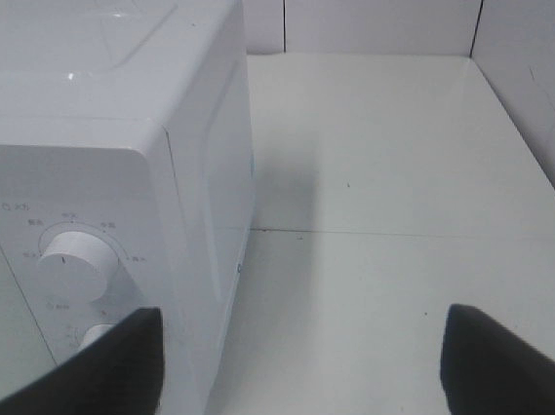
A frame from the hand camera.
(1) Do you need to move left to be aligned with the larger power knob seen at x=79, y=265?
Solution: yes
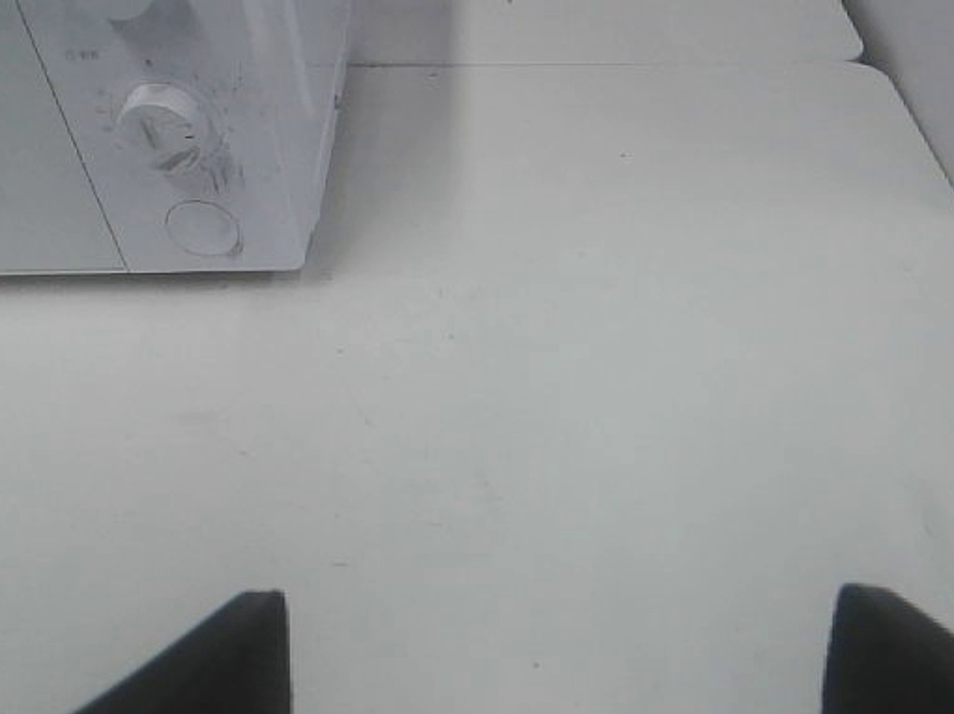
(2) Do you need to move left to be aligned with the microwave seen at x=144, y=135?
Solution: yes
